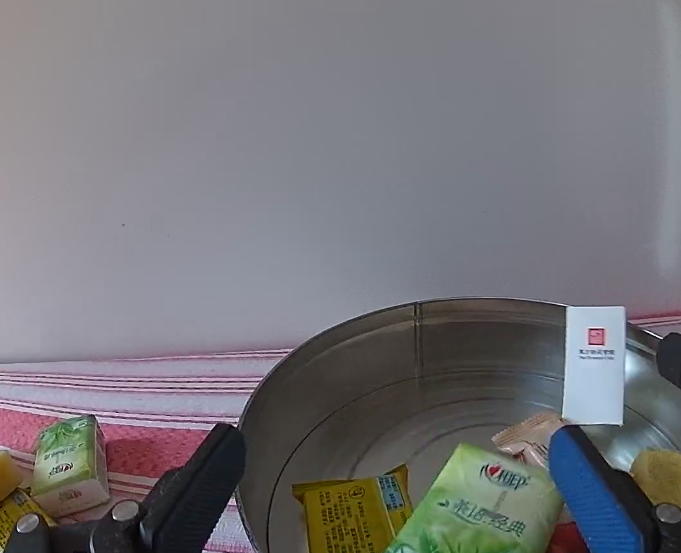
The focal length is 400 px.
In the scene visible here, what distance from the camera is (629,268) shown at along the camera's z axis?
13.22 inches

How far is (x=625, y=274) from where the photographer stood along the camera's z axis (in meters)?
0.338

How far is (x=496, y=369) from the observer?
0.881ft

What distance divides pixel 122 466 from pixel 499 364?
0.913 feet

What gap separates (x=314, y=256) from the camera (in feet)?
1.104

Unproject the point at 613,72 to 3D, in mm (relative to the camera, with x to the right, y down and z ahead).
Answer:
(247, -204, 274)

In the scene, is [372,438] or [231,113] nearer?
[372,438]

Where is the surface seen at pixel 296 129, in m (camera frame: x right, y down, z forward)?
(-0.037, -0.118, 0.303)

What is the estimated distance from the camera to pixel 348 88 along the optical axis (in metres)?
0.292

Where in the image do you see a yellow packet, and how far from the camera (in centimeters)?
(350, 537), 13.8 centimeters

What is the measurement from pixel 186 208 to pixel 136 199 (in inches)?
2.07

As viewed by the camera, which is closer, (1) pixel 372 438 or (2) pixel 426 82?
(1) pixel 372 438

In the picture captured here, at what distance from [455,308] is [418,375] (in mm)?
57

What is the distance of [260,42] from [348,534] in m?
0.337

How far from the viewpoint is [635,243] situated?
0.327m

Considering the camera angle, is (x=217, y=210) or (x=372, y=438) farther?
(x=217, y=210)

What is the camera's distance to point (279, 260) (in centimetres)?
33.7

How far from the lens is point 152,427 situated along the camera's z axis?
0.257 m
